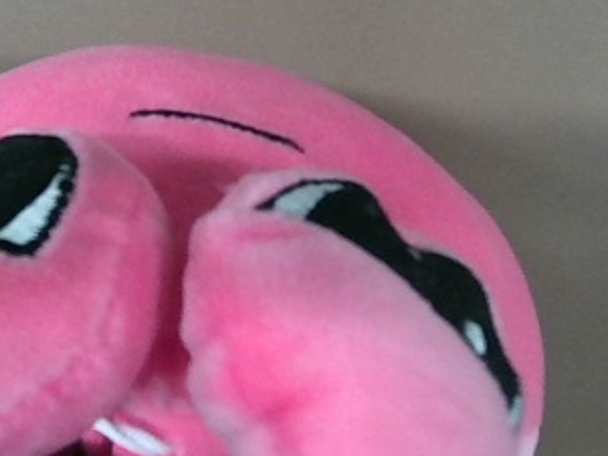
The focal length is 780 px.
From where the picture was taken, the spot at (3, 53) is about 243mm away.
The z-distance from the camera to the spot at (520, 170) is 256mm.
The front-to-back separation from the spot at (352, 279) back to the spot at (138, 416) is 28mm.
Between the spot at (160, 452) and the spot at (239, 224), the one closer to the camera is the spot at (239, 224).
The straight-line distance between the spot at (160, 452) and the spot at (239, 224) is 52mm.
